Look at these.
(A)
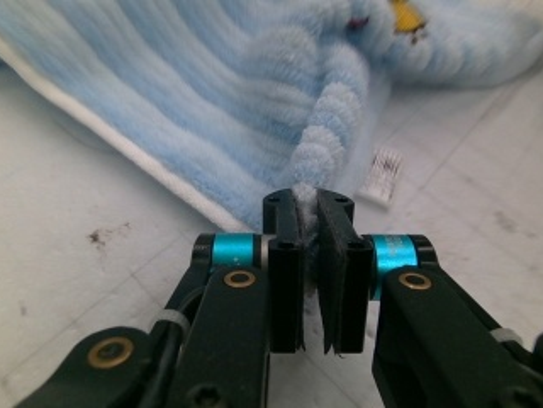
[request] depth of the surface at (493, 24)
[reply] 7.5 inches
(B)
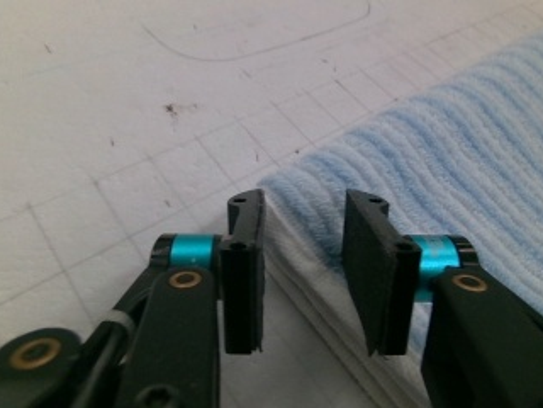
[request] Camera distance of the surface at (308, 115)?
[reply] 6.3 inches
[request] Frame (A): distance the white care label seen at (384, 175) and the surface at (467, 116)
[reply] 2.5 inches
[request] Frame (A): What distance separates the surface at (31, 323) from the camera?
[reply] 3.9 inches
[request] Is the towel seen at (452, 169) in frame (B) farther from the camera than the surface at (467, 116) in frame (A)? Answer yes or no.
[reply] No
